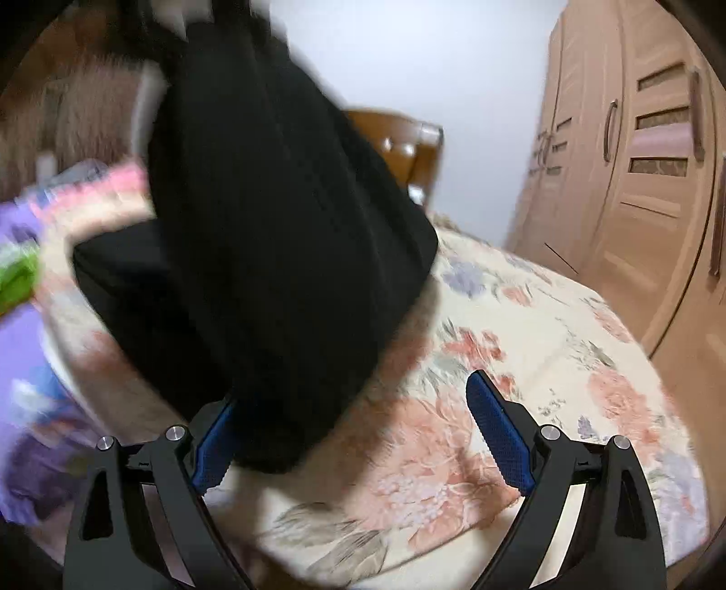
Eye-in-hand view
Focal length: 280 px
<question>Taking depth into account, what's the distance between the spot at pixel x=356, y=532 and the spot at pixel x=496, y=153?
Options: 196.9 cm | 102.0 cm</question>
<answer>196.9 cm</answer>
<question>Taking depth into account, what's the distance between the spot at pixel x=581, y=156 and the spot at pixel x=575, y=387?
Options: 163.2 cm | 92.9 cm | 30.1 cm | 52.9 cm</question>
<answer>92.9 cm</answer>
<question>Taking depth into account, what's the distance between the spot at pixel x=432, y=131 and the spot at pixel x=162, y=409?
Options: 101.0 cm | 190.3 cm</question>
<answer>190.3 cm</answer>
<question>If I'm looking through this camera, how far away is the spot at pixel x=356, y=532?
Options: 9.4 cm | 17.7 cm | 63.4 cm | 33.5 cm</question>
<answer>9.4 cm</answer>
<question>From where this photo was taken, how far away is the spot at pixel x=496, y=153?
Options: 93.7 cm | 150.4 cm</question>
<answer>150.4 cm</answer>
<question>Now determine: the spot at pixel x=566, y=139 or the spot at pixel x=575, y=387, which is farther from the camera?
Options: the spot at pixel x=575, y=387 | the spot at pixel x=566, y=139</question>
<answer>the spot at pixel x=566, y=139</answer>
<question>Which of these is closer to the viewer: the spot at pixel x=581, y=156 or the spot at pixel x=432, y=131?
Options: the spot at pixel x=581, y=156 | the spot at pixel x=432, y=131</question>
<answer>the spot at pixel x=581, y=156</answer>
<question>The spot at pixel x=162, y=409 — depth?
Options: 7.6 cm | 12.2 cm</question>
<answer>12.2 cm</answer>
